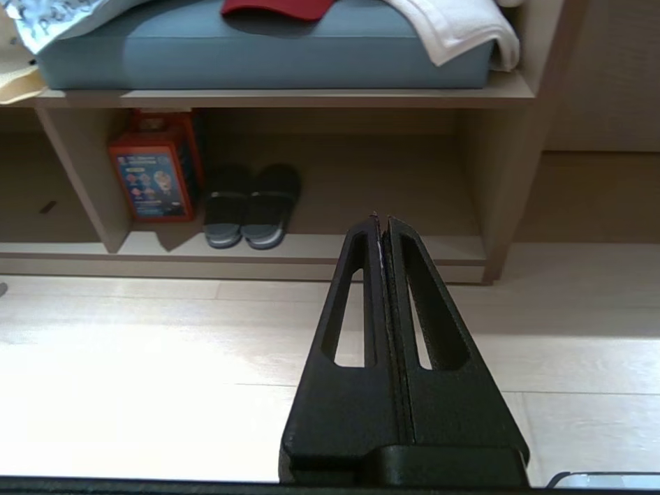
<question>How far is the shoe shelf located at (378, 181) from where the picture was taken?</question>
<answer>About 113.1 centimeters</answer>
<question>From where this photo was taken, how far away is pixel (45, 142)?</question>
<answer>About 130.5 centimeters</answer>
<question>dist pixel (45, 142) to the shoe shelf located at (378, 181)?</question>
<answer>About 95.2 centimeters</answer>
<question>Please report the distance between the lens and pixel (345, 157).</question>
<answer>About 121.2 centimeters</answer>
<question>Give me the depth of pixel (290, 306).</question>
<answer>About 95.0 centimeters</answer>
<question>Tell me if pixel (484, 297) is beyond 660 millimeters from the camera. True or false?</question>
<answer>True</answer>
